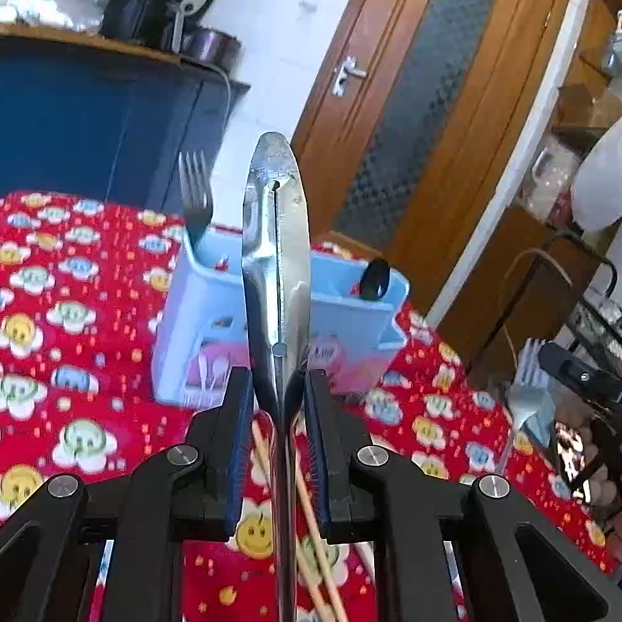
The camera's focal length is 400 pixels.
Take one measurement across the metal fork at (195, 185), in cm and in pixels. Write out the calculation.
True size ~ 5.7 cm
Edge pixels: (192, 152), (201, 238)
Apparent size = sqrt((201 - 192)**2 + (238 - 152)**2) = 86 px
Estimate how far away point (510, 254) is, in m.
1.250
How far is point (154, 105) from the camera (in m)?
1.004
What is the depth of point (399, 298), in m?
0.333
